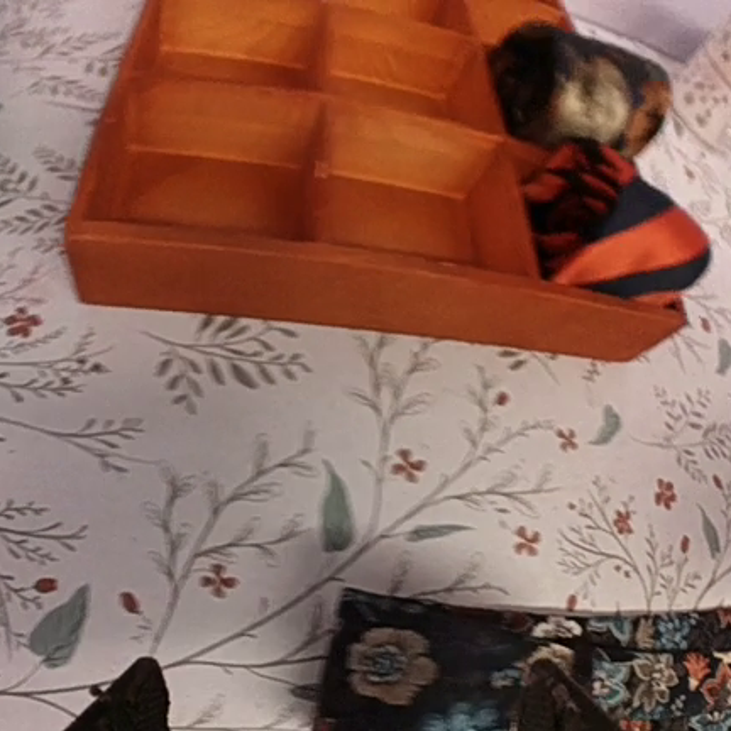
Q1. Suppose you drive the end effector forward by 0.095 m. Would you still come up short of the orange divided tray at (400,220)? Yes or no?
A1. Yes.

Q2. how much sideways and how much vertical for the gripper to target the orange divided tray
A2. Right: 0.026 m and up: 0.049 m.

